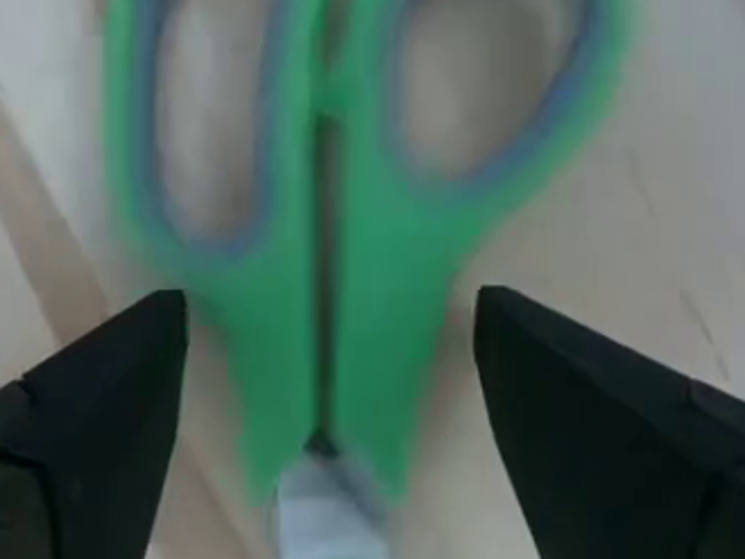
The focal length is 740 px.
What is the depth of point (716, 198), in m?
0.099
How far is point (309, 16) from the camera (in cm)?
9.3
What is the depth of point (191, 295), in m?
0.094
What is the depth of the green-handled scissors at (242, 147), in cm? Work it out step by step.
Physical size ≈ 5.2 cm
Edges: (104, 108), (496, 219)
Size in the image = √((496 - 104)² + (219 - 108)²) = 407 px
Depth = focal length · physical size / size in the image = 740 · 5.2 / 407 = 9.5 cm
